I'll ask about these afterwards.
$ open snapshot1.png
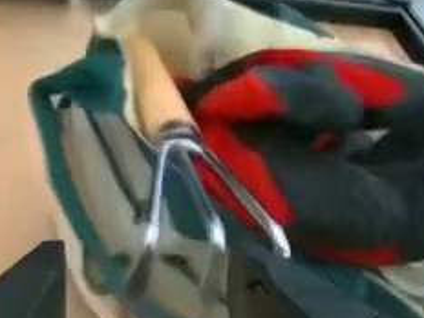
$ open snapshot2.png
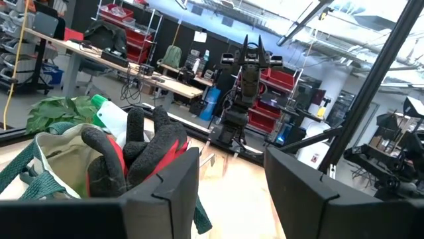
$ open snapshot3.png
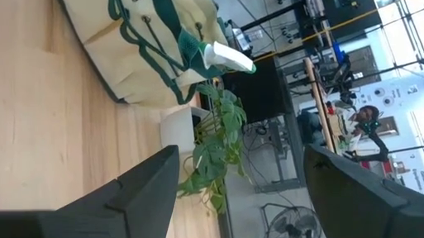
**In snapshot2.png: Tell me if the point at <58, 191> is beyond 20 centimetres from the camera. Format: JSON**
{"result": false}

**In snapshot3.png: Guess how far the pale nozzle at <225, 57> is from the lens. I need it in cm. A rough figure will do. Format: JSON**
{"result_cm": 30}

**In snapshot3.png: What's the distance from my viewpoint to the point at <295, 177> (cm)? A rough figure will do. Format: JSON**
{"result_cm": 294}

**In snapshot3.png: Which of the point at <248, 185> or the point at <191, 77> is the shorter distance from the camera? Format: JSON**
{"result": "point at <191, 77>"}

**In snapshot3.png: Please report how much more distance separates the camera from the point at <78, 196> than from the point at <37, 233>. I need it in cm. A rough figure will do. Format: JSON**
{"result_cm": 25}

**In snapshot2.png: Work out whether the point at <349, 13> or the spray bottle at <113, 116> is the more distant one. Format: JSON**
{"result": "point at <349, 13>"}

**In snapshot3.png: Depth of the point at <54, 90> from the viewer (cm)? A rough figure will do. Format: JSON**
{"result_cm": 29}

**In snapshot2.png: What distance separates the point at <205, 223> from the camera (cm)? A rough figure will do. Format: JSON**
{"result_cm": 19}

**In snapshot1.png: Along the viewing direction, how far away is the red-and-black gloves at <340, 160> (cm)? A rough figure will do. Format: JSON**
{"result_cm": 18}

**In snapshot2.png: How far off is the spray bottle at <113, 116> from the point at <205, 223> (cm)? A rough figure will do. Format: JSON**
{"result_cm": 16}

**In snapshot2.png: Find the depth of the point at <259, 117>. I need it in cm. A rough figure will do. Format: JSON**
{"result_cm": 467}

